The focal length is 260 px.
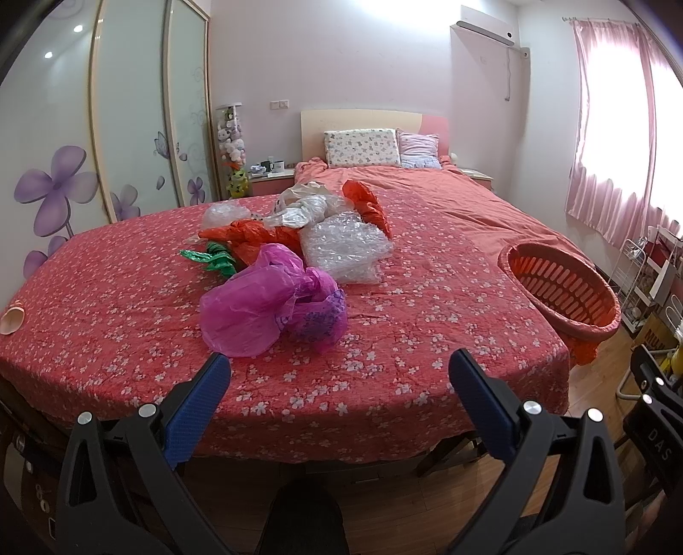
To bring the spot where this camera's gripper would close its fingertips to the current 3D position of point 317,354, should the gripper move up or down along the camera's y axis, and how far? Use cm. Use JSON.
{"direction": "down", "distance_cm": 2.6}

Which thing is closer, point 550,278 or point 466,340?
point 466,340

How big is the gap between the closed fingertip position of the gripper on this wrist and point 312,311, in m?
0.069

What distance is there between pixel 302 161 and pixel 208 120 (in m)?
1.038

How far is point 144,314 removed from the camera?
263mm

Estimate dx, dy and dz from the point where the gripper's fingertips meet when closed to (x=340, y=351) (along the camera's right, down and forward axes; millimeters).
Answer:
(0, 24, 79)

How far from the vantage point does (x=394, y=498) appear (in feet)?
1.992

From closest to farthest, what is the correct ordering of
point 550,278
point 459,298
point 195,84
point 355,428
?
point 355,428, point 459,298, point 550,278, point 195,84

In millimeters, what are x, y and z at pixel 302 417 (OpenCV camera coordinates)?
(-26, 95, 163)

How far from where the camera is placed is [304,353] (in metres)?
0.208

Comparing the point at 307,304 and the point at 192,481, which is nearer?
the point at 307,304

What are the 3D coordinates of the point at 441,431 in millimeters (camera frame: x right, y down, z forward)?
(86, 130, 187)

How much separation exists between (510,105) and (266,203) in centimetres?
328.4

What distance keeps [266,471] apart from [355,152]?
2290 millimetres

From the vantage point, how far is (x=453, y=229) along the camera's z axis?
0.420 metres

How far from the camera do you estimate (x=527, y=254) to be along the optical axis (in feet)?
1.482

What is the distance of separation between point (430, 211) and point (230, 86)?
248.4 centimetres

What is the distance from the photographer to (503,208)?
1.379m

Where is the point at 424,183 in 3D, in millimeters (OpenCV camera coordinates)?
(604, -696, 1763)

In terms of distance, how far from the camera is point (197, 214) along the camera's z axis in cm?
55.9

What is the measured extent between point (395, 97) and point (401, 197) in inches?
88.69

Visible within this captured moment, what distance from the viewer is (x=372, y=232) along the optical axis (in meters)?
0.303

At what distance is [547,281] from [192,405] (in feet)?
2.040

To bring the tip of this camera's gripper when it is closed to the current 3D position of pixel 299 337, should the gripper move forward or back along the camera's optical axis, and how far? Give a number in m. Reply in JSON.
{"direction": "forward", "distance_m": 0.074}

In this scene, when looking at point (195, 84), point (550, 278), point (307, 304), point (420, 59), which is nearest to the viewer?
point (307, 304)

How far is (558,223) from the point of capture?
2043 mm

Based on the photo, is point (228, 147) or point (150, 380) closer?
point (150, 380)
